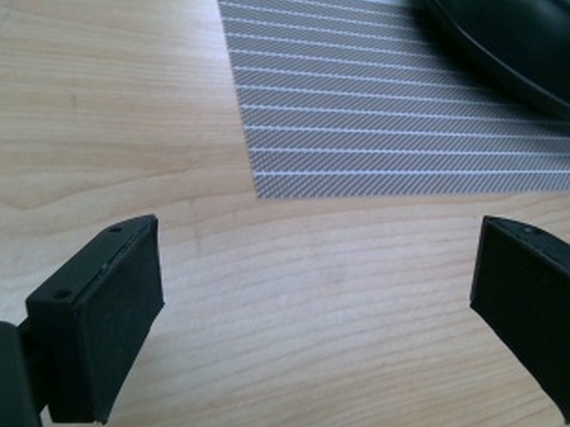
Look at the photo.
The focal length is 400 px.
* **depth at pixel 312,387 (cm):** 14
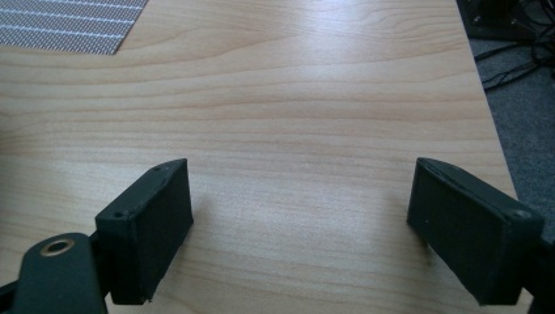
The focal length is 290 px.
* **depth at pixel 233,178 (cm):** 11
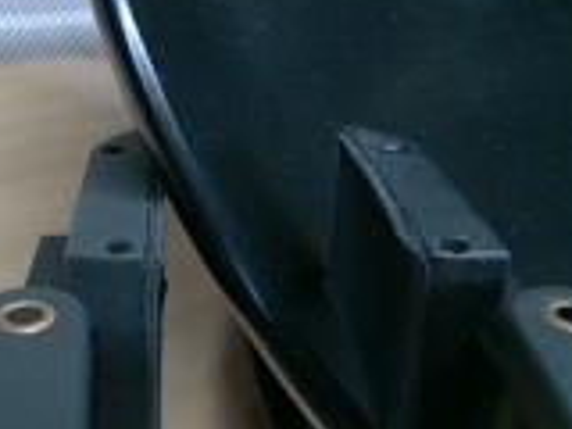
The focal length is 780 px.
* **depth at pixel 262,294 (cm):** 9
